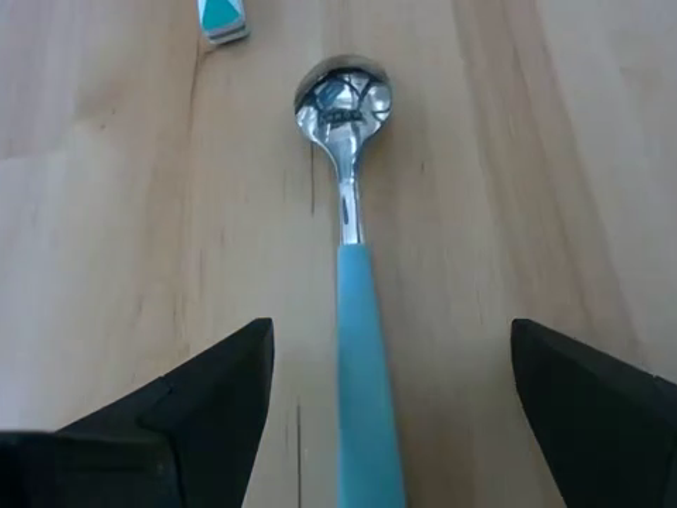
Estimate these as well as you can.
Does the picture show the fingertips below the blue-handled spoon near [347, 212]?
Yes.

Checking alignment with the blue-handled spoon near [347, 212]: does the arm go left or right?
Easy: left.

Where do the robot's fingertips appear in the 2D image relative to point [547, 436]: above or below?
The robot's fingertips appear above point [547, 436] in the 2D image.

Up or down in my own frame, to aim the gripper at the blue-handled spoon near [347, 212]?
Shift up.

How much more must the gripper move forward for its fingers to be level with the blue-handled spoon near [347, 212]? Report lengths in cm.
Still 2.6 cm.

